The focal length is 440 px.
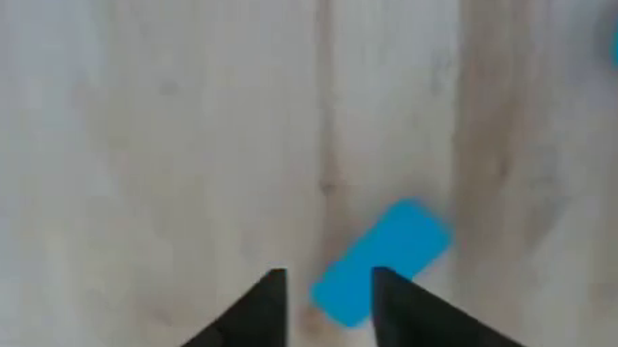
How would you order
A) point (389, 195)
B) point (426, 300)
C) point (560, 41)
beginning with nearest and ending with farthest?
1. point (426, 300)
2. point (560, 41)
3. point (389, 195)

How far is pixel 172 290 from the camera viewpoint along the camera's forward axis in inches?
8.13

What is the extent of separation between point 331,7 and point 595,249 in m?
0.13

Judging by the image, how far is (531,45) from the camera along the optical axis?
151 mm

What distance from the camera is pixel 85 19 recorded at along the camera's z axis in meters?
0.19

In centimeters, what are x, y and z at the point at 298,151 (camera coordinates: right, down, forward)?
(-0.4, -0.8, 17.8)

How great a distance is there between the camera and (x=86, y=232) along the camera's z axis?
8.33 inches

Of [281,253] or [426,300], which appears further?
[281,253]

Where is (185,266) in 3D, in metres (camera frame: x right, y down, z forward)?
(-0.058, 0.043, 0.202)

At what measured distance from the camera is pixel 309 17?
0.17 m

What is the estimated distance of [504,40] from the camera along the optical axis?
15.3 centimetres

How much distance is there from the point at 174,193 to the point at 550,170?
14.9 cm

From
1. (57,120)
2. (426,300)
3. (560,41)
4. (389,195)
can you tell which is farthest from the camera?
(57,120)

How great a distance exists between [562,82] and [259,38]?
4.21 inches

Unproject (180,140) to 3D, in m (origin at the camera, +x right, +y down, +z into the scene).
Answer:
(-0.056, -0.014, 0.189)

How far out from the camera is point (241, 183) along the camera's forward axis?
18.6cm

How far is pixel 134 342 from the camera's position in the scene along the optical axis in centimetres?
21.9

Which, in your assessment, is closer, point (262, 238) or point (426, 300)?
point (426, 300)

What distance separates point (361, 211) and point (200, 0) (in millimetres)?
104

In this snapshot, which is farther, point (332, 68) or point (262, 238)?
point (262, 238)

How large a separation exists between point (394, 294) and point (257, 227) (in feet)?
0.35

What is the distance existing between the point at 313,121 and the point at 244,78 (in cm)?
3.3

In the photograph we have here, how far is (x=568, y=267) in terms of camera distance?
0.16 meters
